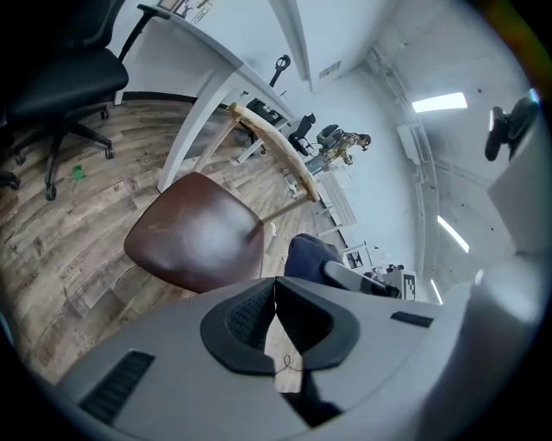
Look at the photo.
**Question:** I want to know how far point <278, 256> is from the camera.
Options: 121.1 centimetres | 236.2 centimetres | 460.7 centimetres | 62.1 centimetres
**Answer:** 121.1 centimetres

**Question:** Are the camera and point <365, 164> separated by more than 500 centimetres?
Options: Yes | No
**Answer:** No

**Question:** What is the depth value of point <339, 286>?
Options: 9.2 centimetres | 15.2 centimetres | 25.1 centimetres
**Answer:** 15.2 centimetres

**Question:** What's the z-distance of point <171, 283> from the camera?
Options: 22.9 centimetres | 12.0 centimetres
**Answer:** 22.9 centimetres

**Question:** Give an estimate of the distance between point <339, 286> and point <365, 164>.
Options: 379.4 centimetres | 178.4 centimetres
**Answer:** 379.4 centimetres

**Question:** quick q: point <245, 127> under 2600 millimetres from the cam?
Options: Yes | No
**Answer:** Yes

